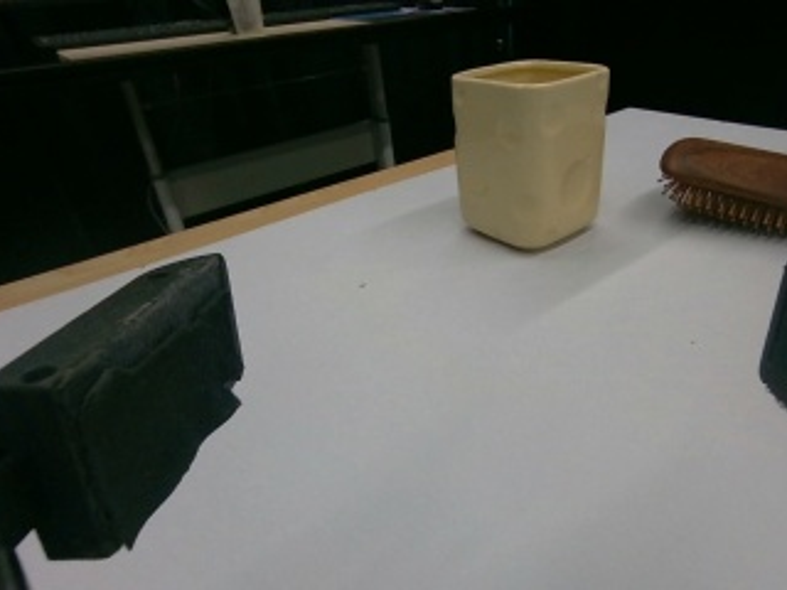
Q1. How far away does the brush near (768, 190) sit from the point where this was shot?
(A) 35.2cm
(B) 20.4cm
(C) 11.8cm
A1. (A) 35.2cm

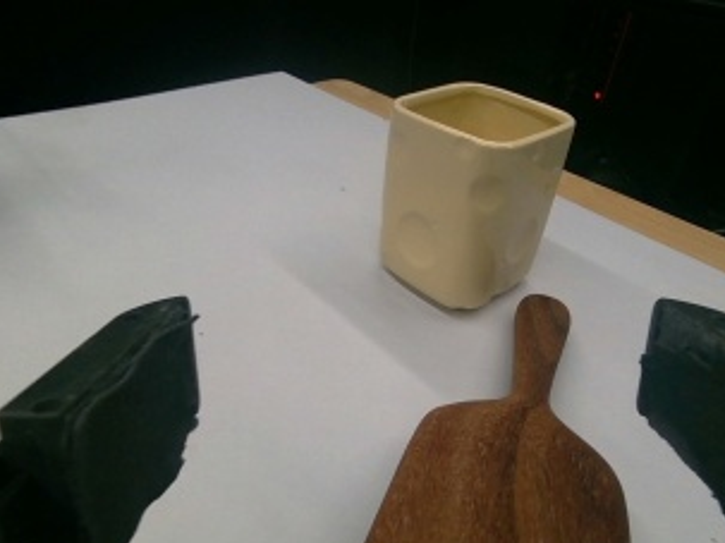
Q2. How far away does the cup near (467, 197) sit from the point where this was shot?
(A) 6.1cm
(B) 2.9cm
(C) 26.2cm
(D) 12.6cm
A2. (C) 26.2cm

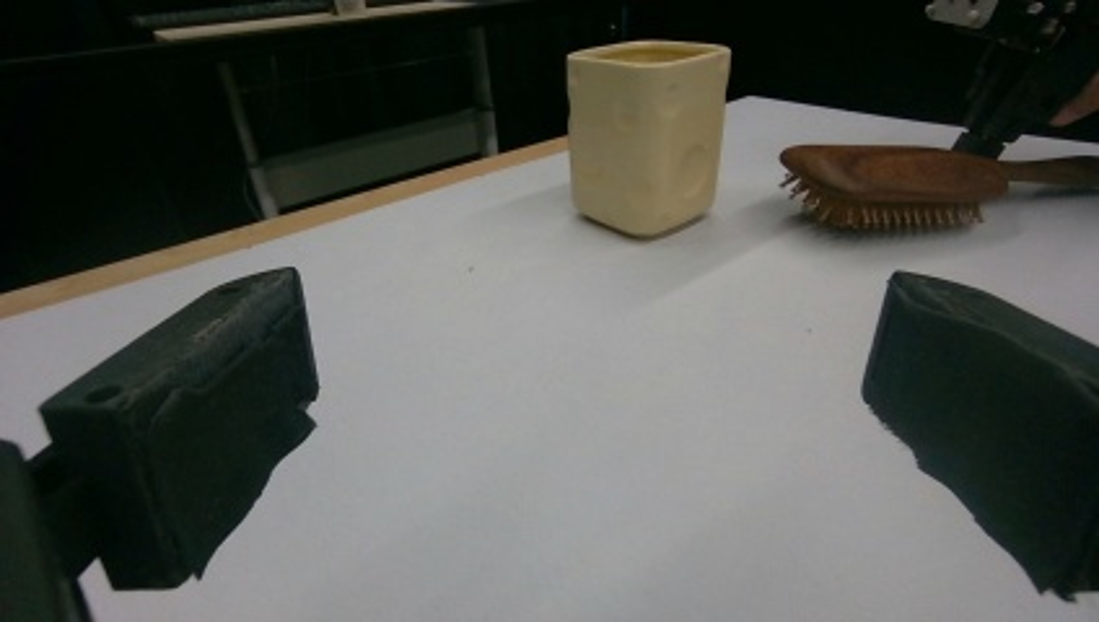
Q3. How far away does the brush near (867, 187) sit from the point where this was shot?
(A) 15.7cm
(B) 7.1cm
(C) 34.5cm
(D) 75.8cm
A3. (C) 34.5cm

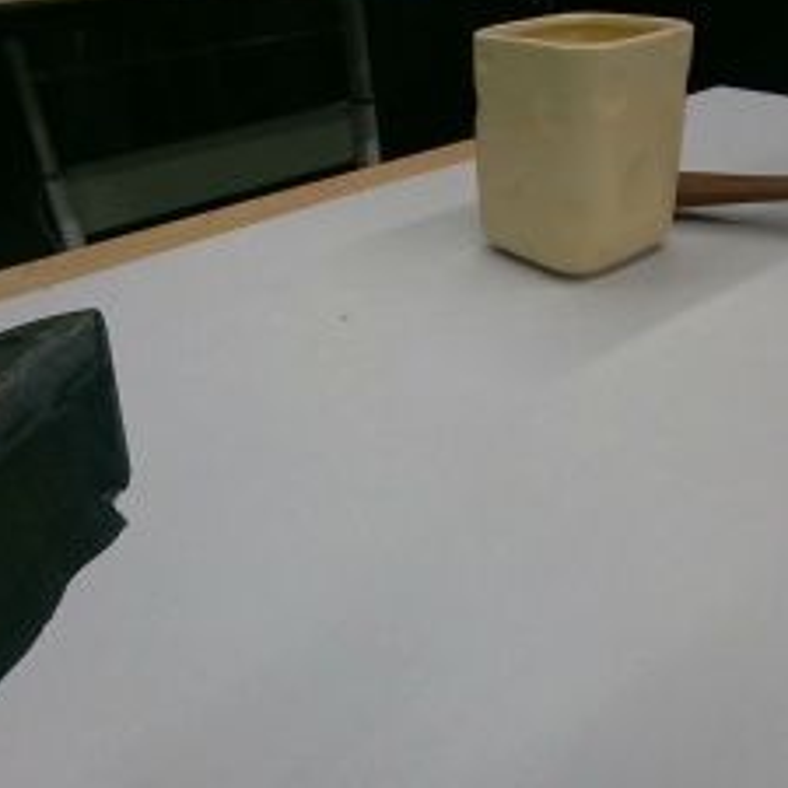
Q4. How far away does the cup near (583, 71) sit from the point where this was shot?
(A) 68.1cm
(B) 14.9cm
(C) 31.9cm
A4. (C) 31.9cm

